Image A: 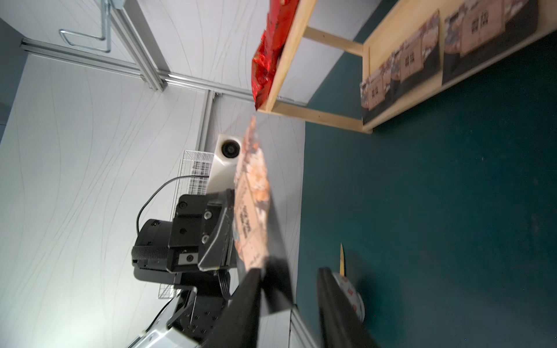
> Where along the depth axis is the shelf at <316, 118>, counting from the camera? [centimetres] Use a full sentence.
Along the camera's viewing axis, the shelf at <316, 118> is 34.3 cm out.
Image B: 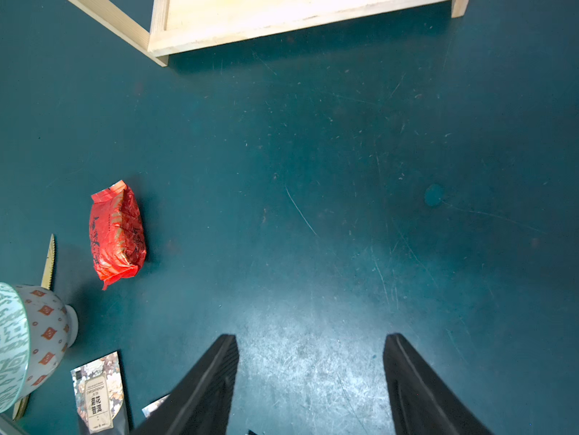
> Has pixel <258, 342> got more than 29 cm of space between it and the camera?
Nope
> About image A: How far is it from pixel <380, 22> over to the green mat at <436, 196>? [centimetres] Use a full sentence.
A straight line from pixel <380, 22> to the green mat at <436, 196> would be 35.6 cm long.
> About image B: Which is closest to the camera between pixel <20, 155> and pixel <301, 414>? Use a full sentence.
Between pixel <20, 155> and pixel <301, 414>, the lens is nearest to pixel <301, 414>.
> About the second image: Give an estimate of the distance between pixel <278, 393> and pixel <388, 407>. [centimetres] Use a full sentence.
The distance from pixel <278, 393> to pixel <388, 407> is 8.6 cm.
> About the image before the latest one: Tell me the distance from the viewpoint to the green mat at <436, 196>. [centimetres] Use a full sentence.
From the lens, the green mat at <436, 196> is about 24.5 cm away.
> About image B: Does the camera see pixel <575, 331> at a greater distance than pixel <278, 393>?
Nope
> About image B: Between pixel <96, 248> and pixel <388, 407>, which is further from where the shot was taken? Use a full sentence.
From the camera's viewpoint, the farther of pixel <388, 407> and pixel <96, 248> is pixel <96, 248>.
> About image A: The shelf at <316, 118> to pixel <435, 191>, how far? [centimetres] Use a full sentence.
The distance separating the shelf at <316, 118> and pixel <435, 191> is roughly 19.9 cm.
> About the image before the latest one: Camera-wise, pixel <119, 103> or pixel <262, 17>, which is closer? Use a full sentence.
Of pixel <119, 103> and pixel <262, 17>, the camera is closer to pixel <262, 17>.
